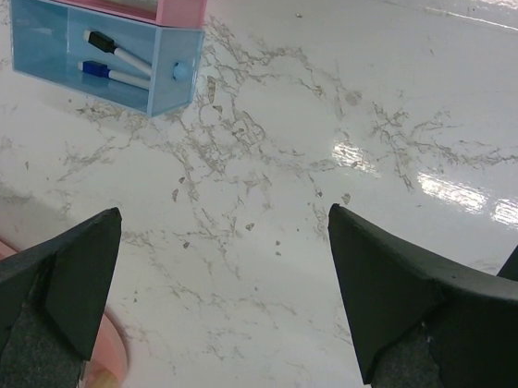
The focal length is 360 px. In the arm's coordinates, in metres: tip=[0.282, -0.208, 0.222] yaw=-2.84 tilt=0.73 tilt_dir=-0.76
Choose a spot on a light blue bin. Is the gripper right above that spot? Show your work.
Light blue bin: pixel (50, 46)
Where the gripper would land: (317, 135)
Gap right in the picture ≈ -0.279 m
Gap up in the picture ≈ 0.085 m
Picture right, in the arm's axes = (cos(yaw), sin(yaw)) = (cos(-2.84), sin(-2.84)) = (-0.955, -0.297)
Picture up, in the arm's axes = (-sin(yaw), cos(yaw)) = (0.297, -0.955)
Move = gap right × picture right + gap up × picture up = -0.279 × (-0.955, -0.297) + 0.085 × (0.297, -0.955) = (0.292, 0.002) m
New position = tip + move = (0.282, -0.208) + (0.292, 0.002) = (0.574, -0.206) m
Length of the move = √(0.292² + 0.002²) = 0.292 m
Lined up (within 0.02 m)? 0.292 ≥ 0.02, so no
